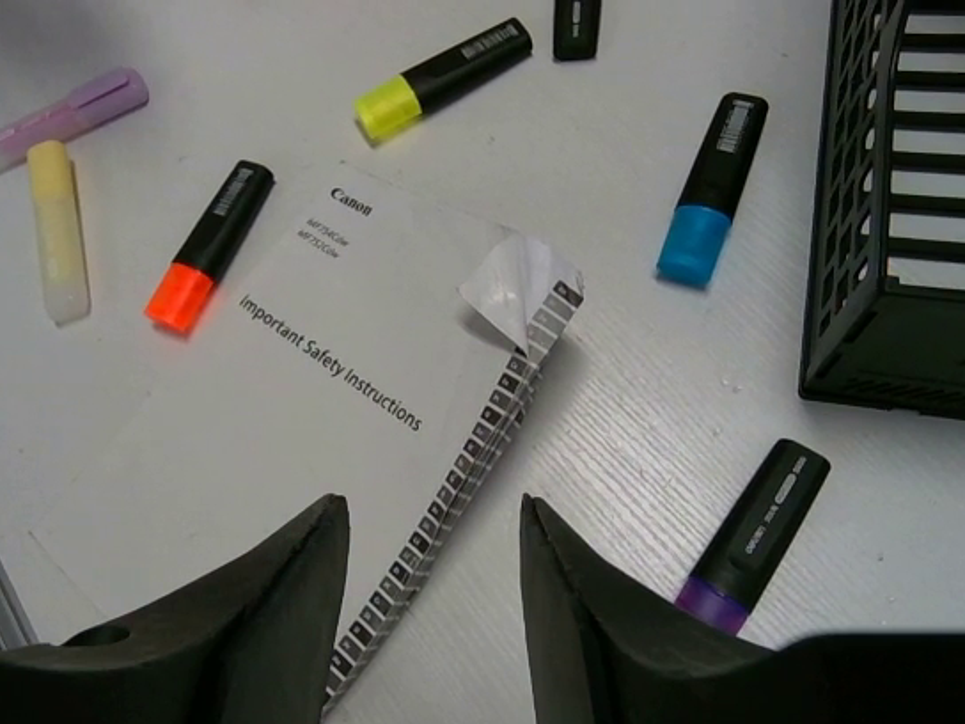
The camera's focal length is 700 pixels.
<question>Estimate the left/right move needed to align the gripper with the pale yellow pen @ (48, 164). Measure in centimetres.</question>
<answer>left 24.4 cm</answer>
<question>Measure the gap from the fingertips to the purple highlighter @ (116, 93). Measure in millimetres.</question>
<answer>414 mm</answer>
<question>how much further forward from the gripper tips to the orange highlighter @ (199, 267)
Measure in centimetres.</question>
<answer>22.3 cm</answer>
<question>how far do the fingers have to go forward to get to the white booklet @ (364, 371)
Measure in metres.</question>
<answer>0.155 m</answer>
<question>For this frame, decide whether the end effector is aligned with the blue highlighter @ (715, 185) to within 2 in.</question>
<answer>no</answer>
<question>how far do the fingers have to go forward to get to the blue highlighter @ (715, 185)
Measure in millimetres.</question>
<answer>222 mm</answer>
